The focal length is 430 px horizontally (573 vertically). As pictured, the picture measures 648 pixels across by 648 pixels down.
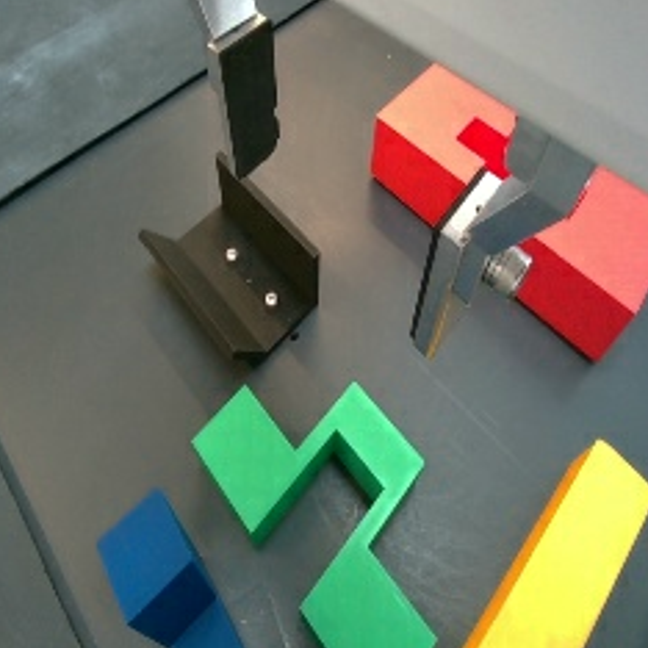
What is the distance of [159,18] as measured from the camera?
0.461 m

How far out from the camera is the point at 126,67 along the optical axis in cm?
44.5

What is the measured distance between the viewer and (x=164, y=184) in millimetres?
414

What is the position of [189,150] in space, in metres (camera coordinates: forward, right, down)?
(0.435, -0.137, -0.133)

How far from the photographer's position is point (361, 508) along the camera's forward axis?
288mm

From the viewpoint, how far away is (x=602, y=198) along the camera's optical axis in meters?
0.344

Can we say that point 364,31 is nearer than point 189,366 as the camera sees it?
No

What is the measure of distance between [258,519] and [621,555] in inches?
8.08

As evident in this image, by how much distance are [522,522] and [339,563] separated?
0.130m

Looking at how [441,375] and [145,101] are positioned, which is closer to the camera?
[441,375]

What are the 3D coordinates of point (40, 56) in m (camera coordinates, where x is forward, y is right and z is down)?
(0.406, -0.276, -0.195)

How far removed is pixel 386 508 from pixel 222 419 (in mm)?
111

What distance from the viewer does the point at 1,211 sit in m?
0.393

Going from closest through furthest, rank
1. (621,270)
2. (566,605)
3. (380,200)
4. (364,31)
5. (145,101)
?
(566,605), (621,270), (380,200), (145,101), (364,31)

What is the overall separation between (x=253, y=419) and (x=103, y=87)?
33.0 cm

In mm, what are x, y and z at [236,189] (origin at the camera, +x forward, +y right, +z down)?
(357, -73, -84)

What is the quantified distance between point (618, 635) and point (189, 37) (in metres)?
0.548

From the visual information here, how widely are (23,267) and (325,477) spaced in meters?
0.296

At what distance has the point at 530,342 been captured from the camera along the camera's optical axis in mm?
348

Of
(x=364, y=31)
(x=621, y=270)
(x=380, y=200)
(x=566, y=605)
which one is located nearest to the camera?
(x=566, y=605)

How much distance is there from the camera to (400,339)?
346mm

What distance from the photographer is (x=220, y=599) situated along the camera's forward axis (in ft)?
0.783
